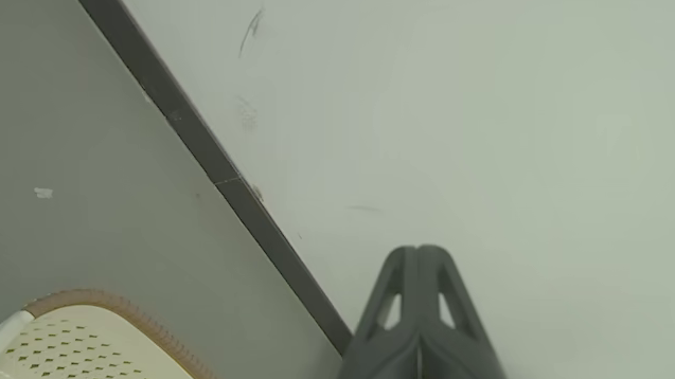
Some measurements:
1. Find the distance between the point at (443,30) and the camera. Answer in cm.
50 centimetres
2. Please report the distance between the lens and the point at (636,122). Answer in cm.
49 centimetres
3. What is the depth value of the point at (457,205)? Answer in cm.
63 centimetres
4. What depth does the camera see the point at (515,84) at? Answer in cm.
51 centimetres
5. Please report the distance between the lens and the point at (610,33). Answer in cm.
45 centimetres
6. Compute the depth of the point at (395,16) in camera coordinates. Answer in cm.
51 centimetres
7. the depth at the point at (499,264)? Answer in cm.
67 centimetres
8. Tell me the distance between the point at (610,33) and the point at (443,30). Answer in cm.
16 centimetres
